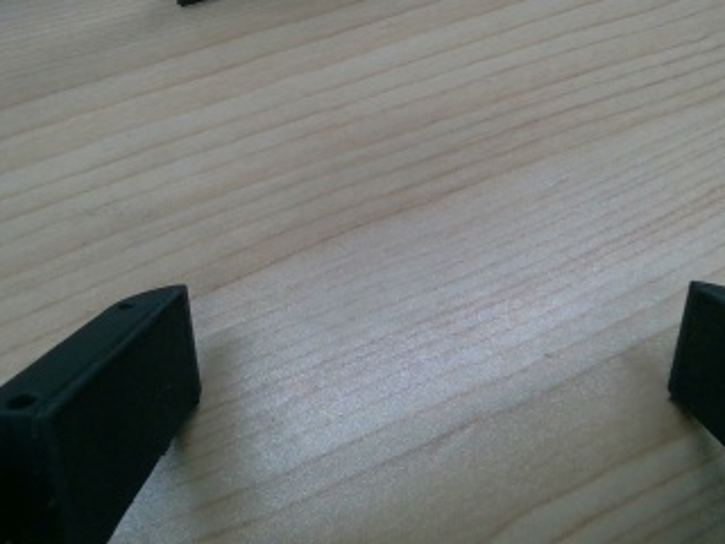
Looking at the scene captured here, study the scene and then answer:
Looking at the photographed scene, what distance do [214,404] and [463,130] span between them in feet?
0.24

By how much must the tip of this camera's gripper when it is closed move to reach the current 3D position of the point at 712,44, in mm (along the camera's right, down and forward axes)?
(70, -62, 1)

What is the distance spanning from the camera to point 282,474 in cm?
7.5

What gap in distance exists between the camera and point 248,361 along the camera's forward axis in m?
0.08

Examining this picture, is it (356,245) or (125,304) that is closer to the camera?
(125,304)

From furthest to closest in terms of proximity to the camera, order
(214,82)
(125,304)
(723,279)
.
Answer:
(214,82) > (723,279) > (125,304)

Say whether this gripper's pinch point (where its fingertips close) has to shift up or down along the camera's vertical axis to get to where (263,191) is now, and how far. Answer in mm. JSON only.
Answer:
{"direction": "up", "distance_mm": 24}

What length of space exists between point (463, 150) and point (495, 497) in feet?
0.22

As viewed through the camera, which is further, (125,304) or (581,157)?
(581,157)

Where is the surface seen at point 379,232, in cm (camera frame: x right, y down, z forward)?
(0.3, -0.8, 9.4)

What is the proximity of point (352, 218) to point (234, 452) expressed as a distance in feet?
0.15

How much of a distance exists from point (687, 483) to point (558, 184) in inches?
2.23

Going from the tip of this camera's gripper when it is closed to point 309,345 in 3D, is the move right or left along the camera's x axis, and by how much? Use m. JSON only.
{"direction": "left", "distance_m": 0.023}

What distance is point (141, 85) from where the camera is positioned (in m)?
0.11

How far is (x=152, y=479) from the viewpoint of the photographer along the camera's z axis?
75 mm

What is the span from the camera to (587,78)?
11.0 cm

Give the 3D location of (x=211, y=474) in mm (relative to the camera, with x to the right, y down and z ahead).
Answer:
(-23, 31, 76)

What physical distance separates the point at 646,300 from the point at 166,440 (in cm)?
8.1

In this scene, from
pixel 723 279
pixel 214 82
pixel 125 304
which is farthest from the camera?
pixel 214 82

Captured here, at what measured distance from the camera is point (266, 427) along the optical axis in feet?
0.26

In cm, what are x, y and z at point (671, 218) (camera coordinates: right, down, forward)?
(6.0, -1.0, 9.3)

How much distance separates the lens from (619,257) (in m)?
0.09

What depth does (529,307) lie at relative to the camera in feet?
0.28

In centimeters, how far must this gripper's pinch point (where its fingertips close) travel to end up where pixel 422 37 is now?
6.4

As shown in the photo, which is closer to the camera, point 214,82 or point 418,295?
point 418,295

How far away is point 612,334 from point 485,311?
0.072 feet

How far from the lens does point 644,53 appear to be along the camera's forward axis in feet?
0.37
